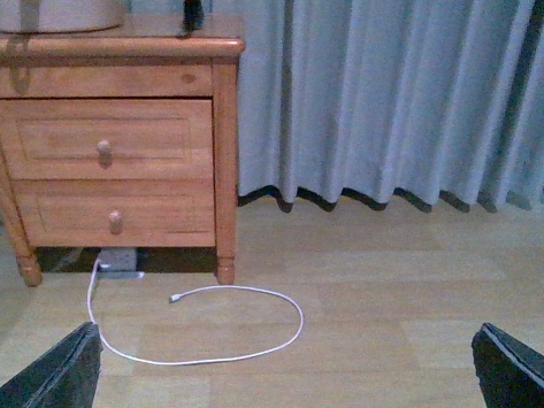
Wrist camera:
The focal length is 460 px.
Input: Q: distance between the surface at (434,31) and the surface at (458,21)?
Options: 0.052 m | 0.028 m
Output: 0.052 m
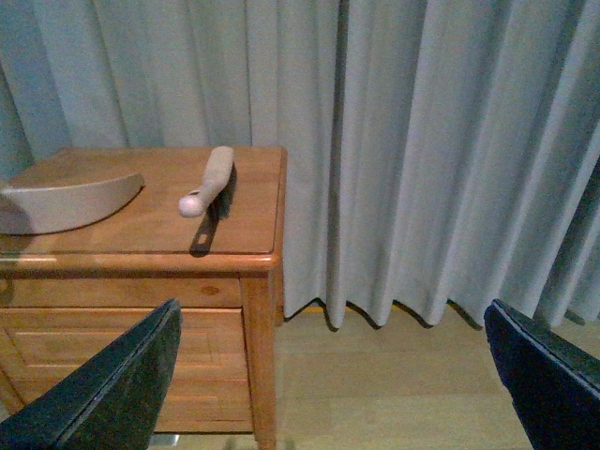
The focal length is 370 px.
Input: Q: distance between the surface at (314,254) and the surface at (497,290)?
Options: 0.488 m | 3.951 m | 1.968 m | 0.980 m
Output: 0.488 m
